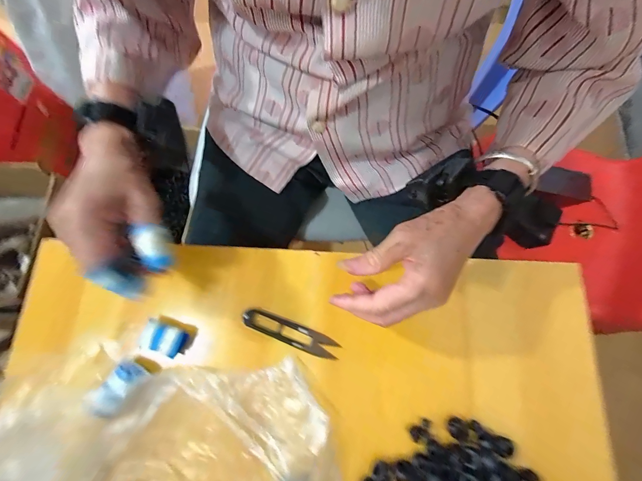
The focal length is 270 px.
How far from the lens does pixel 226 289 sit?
292 millimetres

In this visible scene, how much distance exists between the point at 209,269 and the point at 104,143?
0.146 m

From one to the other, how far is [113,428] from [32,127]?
864 mm

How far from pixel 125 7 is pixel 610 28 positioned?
1.292 ft

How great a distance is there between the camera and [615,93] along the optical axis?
0.771ft

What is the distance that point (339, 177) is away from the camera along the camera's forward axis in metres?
0.360

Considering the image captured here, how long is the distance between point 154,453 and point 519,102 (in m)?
0.462

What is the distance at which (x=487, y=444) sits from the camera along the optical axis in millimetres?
254

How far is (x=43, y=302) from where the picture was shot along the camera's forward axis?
0.289 metres

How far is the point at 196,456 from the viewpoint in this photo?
0.254 m

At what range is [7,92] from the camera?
0.657 meters

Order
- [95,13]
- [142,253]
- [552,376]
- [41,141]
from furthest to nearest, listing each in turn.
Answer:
[41,141], [552,376], [95,13], [142,253]

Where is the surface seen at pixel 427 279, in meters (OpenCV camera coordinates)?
(0.078, 0.028, 0.199)

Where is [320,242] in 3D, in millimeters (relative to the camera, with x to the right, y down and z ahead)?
(-1, 3, 434)

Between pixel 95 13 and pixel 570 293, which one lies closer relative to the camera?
pixel 95 13

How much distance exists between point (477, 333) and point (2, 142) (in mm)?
1025

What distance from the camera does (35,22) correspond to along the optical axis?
0.491 metres

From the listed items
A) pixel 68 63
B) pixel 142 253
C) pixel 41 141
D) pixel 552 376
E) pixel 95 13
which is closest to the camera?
pixel 142 253

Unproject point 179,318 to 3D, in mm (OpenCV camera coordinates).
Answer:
(-147, 81, 284)

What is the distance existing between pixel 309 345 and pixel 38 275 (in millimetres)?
296

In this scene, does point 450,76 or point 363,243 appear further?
point 363,243

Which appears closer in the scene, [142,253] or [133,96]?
[142,253]

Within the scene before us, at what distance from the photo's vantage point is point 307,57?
0.792 feet
